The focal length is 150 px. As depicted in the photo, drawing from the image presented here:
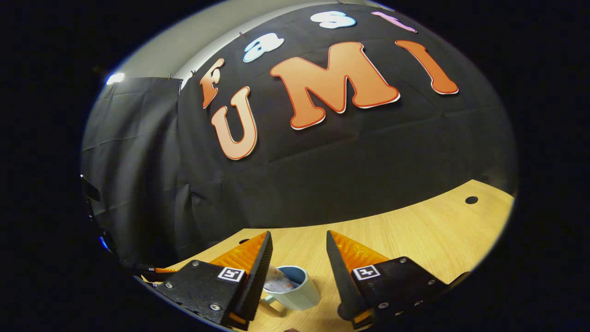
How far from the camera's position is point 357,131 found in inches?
15.58

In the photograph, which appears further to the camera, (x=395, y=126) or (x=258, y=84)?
(x=258, y=84)

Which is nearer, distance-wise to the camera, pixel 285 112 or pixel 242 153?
pixel 285 112

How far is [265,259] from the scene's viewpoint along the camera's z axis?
0.105 metres

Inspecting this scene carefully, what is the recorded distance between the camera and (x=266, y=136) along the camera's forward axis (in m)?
0.533

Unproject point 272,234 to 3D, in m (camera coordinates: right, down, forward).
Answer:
(-0.102, 0.314, 0.573)

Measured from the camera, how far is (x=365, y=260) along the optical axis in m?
0.081

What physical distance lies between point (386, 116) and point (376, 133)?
2.69 inches

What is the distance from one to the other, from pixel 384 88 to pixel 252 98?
0.486 meters

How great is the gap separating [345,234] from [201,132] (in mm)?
885

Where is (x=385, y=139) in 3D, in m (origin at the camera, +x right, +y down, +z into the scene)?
(0.260, -0.104, 0.366)

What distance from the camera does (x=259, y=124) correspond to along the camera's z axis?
533mm

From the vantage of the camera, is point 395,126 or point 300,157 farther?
point 300,157

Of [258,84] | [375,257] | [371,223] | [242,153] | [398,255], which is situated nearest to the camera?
[375,257]

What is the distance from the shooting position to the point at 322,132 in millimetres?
442

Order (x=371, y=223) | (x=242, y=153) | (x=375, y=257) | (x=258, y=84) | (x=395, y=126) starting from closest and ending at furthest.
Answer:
(x=375, y=257), (x=395, y=126), (x=371, y=223), (x=258, y=84), (x=242, y=153)

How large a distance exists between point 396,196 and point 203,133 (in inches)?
37.59

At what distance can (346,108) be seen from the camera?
0.386 meters

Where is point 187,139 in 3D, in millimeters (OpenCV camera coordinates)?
(-687, -225, 727)

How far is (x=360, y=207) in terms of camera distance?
0.461 meters

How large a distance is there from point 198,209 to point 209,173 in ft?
0.989

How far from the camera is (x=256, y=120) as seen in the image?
20.98 inches

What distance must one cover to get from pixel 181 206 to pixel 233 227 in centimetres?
36.8
